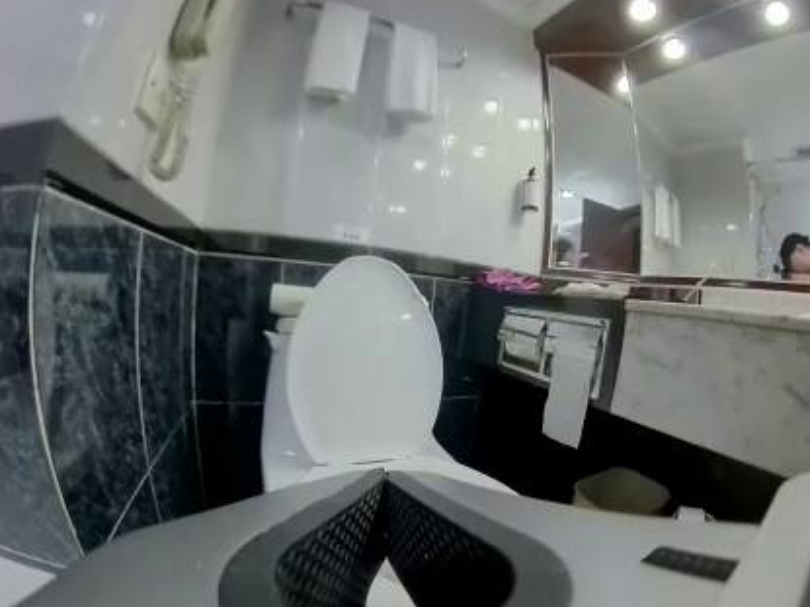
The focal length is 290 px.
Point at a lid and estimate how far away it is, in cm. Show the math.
Pixel: (365, 352)
Endpoints: (287, 360), (440, 360)
Size in the image = 440 − 287 = 153 px
Actual size ≈ 34.8 cm
Distance from the camera = focal length × actual size / size in the image = 290 × 34.8 / 153 = 66.0 cm
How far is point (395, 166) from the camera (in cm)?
83.7
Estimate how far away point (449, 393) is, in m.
1.006
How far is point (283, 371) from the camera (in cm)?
60.3
